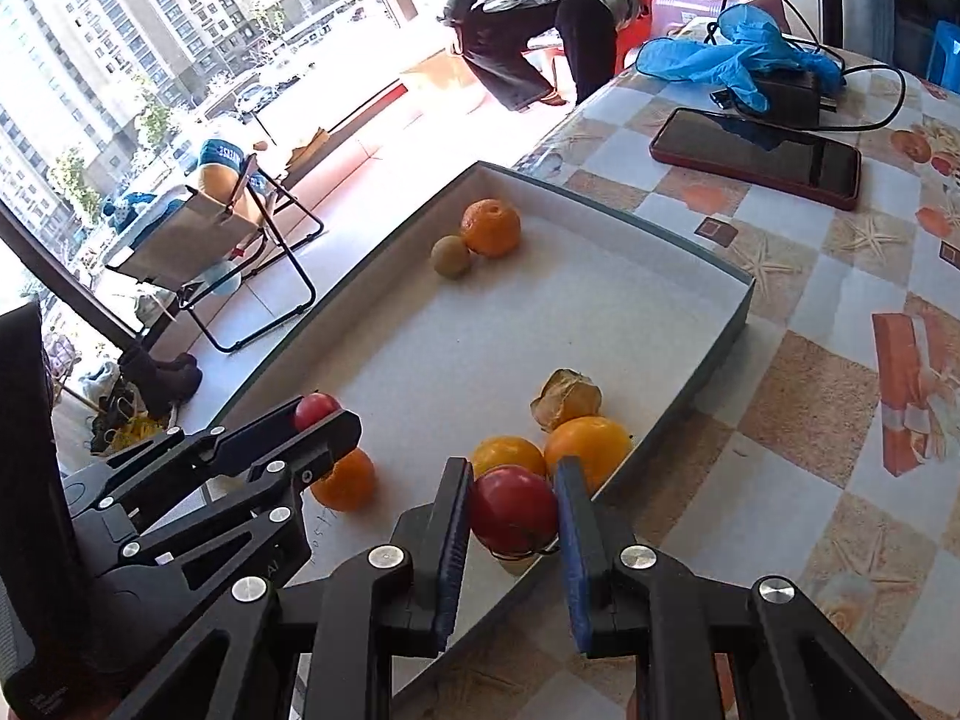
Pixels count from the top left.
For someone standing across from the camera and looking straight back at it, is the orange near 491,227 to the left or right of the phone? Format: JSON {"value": "right"}
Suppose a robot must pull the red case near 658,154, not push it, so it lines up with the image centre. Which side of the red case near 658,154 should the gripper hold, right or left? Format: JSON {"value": "left"}
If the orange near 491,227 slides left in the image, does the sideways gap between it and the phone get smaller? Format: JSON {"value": "no"}
